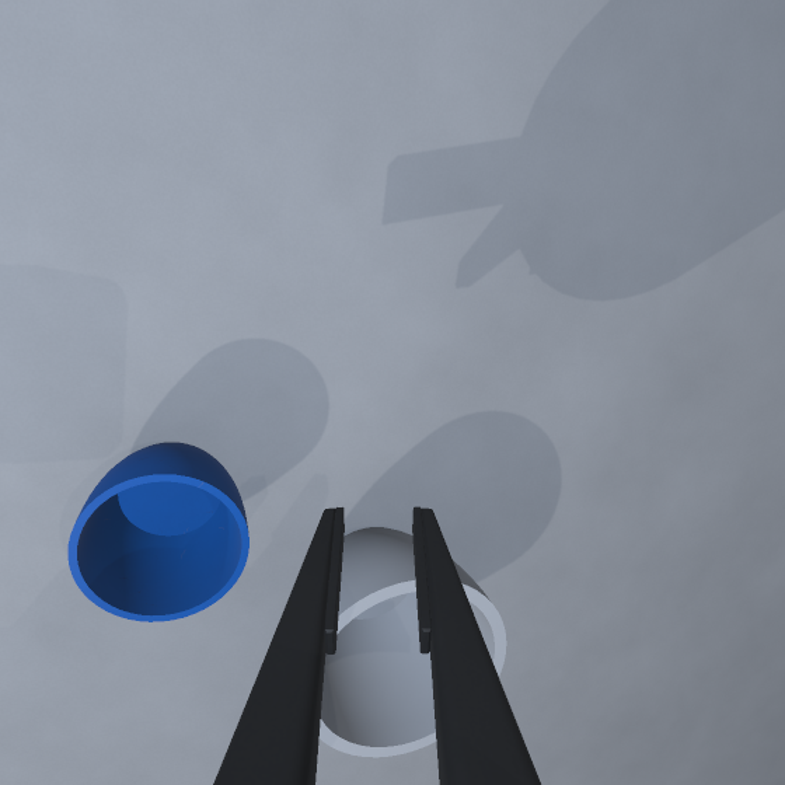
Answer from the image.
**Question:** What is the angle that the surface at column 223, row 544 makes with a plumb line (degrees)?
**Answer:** 8

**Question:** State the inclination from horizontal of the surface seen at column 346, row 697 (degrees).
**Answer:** 81

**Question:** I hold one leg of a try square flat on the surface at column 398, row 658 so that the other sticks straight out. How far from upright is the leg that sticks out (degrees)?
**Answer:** 73

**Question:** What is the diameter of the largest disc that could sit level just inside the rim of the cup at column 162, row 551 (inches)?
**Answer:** 1.7

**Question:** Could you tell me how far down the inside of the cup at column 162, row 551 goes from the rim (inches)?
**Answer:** 1.4

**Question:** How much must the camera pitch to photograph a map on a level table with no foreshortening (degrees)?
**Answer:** 25

